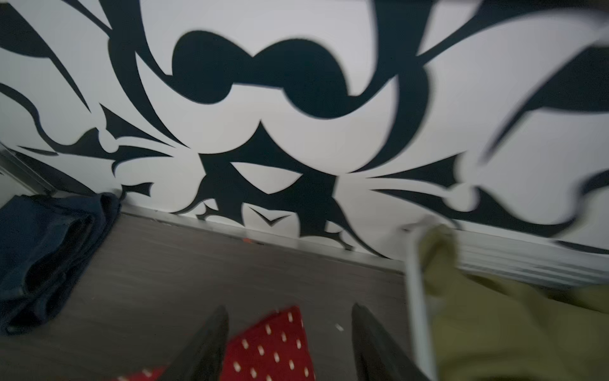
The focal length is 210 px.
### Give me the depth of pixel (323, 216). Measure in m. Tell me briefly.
The distance between the lens and pixel (323, 216) is 0.403 meters.

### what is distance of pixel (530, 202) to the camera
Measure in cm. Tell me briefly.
Pixel (530, 202) lies at roughly 28.7 centimeters from the camera.

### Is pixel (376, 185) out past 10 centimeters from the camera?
Yes

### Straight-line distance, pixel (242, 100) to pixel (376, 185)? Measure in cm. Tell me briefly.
A straight line from pixel (242, 100) to pixel (376, 185) would be 22.1 centimeters long.

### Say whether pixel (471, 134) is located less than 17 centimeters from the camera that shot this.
No

